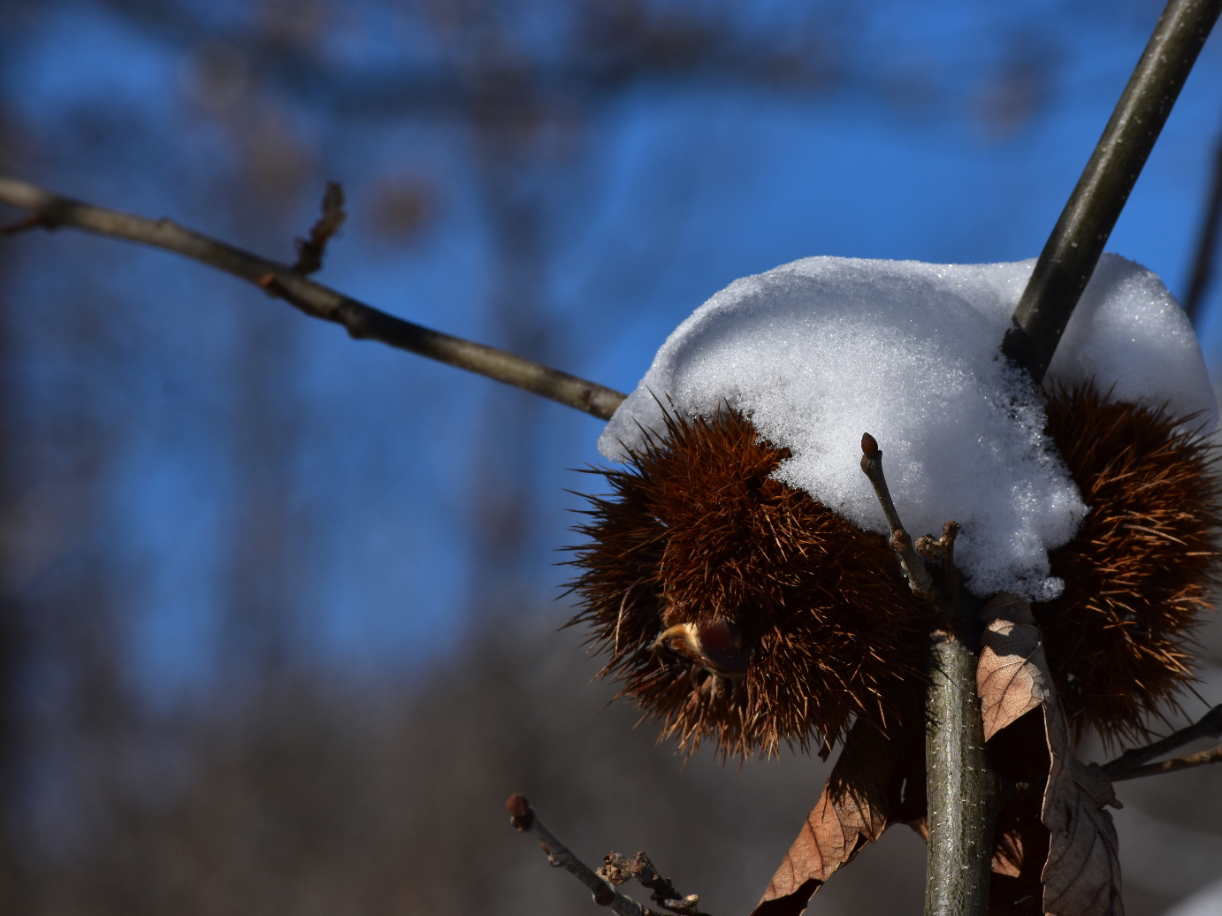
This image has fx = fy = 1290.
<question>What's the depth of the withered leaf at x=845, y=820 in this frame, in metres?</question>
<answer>0.187</answer>
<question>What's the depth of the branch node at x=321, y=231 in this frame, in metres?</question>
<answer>0.261</answer>
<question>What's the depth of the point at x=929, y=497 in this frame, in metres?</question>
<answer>0.184</answer>
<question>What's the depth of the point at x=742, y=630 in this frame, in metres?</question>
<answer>0.181</answer>
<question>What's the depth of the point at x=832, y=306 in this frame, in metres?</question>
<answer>0.199</answer>
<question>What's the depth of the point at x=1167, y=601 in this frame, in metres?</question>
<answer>0.194</answer>
